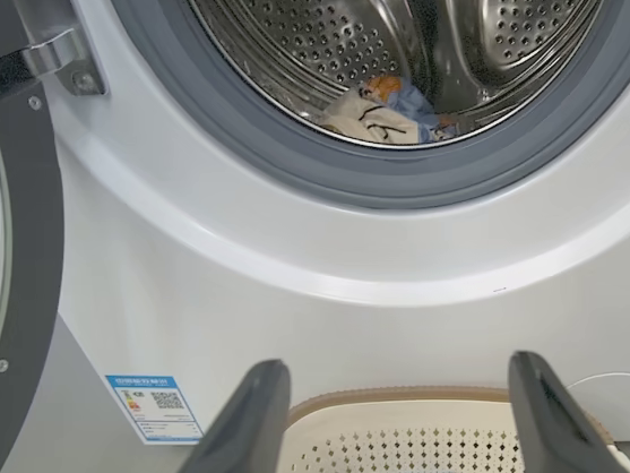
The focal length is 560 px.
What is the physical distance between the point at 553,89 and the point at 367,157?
134 mm

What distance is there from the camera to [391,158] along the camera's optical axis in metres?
0.401

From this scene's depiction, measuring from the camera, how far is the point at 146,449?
2.006 ft

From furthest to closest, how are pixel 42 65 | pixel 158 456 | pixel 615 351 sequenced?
pixel 158 456, pixel 615 351, pixel 42 65

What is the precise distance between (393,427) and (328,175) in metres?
0.233

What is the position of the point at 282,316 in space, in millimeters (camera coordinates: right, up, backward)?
(-25, -66, -457)

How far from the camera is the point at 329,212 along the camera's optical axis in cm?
41.3

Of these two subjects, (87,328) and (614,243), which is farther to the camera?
(87,328)

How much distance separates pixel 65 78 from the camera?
1.224 feet

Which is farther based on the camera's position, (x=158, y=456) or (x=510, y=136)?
(x=158, y=456)

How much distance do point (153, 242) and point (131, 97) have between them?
10.3 centimetres

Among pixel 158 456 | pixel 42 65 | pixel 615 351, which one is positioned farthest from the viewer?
pixel 158 456

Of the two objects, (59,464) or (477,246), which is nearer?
(477,246)

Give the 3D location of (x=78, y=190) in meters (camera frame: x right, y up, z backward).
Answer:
(-0.156, 0.029, -0.410)

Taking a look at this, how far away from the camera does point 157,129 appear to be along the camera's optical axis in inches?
15.40

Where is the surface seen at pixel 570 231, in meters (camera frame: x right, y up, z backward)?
(0.183, 0.003, -0.382)

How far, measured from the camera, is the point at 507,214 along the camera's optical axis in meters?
0.388

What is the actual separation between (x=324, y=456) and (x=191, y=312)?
16.9 cm

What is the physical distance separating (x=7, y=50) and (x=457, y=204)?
277 mm

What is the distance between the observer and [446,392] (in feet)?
1.501

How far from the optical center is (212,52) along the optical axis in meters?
0.380

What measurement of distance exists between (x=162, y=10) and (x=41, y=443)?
503 millimetres

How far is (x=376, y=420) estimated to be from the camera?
18.87 inches
